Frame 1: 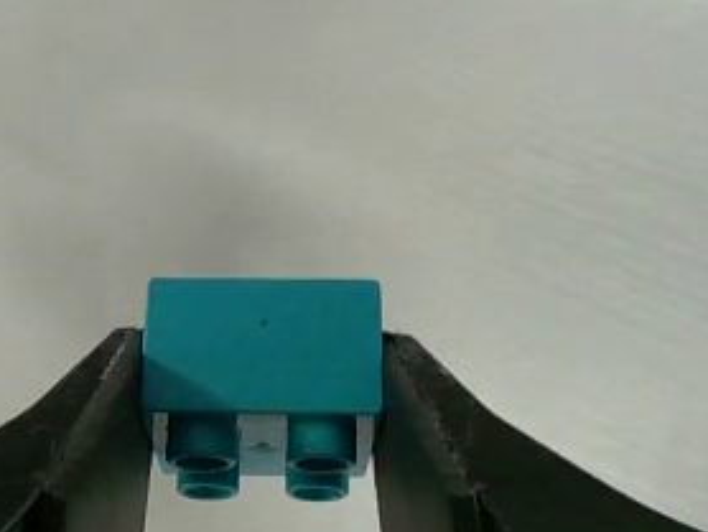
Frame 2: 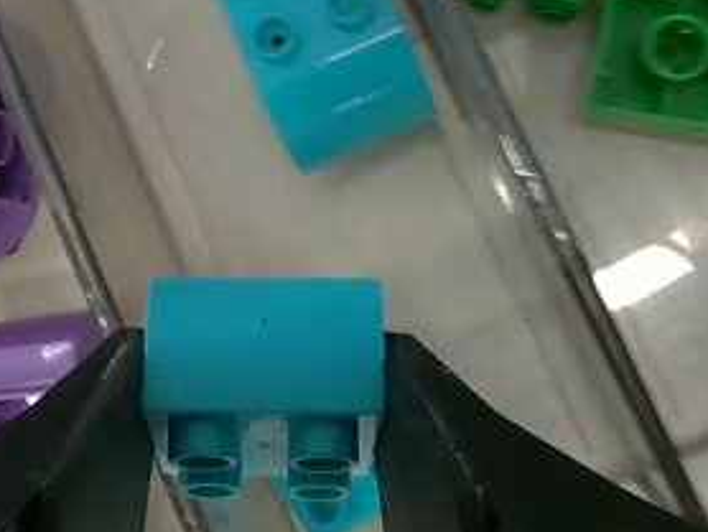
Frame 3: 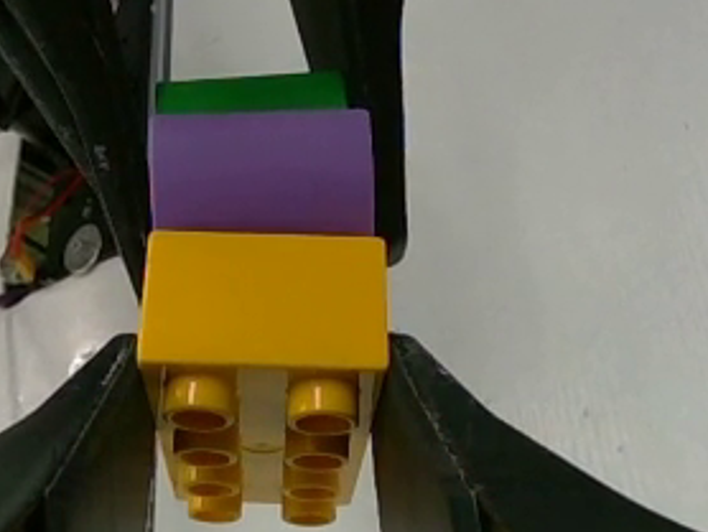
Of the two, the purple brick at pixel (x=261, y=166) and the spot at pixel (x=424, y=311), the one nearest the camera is the purple brick at pixel (x=261, y=166).
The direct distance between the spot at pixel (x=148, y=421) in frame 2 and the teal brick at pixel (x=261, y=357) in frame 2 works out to 0.018 metres.
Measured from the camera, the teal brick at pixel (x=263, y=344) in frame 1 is 0.132 metres away.
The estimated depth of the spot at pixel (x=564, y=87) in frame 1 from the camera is 0.279 metres.
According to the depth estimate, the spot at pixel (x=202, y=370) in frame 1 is 0.131 metres from the camera.
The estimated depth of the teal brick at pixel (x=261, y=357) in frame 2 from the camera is 0.132 metres.
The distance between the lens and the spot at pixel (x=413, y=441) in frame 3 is 0.102 metres.
